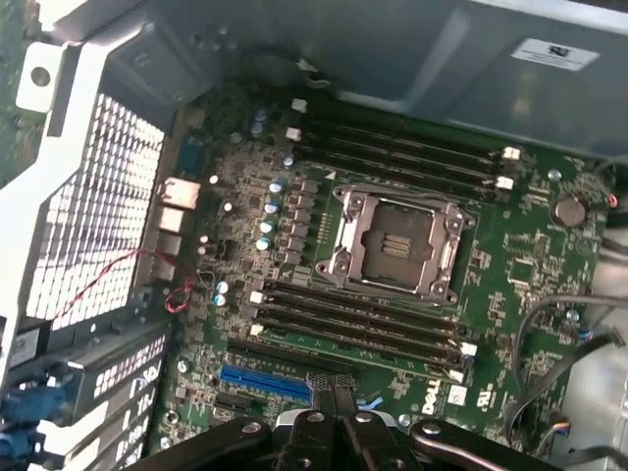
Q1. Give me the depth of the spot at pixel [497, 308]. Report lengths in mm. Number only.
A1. 276

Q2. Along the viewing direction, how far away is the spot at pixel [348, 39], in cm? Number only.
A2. 19.9

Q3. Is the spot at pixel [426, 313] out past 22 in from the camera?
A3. no

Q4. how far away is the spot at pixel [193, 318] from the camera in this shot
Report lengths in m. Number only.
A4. 0.282

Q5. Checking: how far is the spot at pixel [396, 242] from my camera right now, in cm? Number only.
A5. 27.6

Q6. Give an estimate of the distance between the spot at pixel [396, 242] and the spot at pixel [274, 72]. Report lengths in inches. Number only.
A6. 5.6

